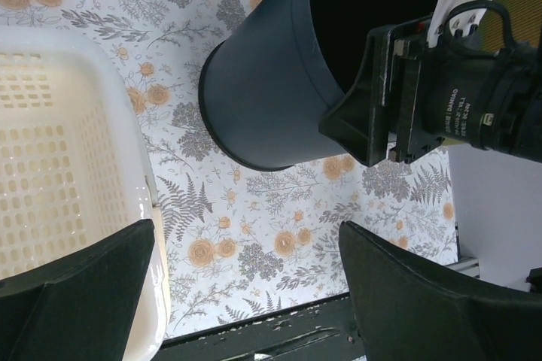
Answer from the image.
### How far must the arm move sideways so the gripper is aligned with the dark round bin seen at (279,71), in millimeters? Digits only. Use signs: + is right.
30

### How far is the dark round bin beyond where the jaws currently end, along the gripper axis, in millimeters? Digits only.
212

